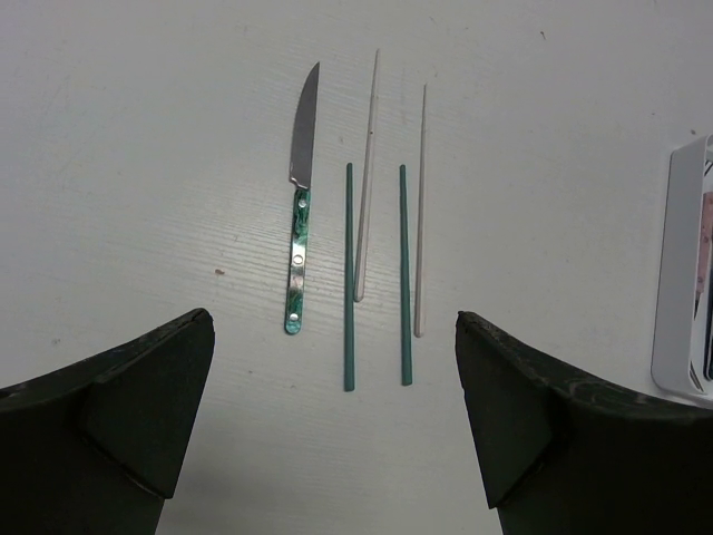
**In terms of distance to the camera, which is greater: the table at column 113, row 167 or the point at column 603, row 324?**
the point at column 603, row 324

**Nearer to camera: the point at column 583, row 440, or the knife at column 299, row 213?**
the point at column 583, row 440

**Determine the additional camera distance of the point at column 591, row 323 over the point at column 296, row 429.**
about 7.6 centimetres

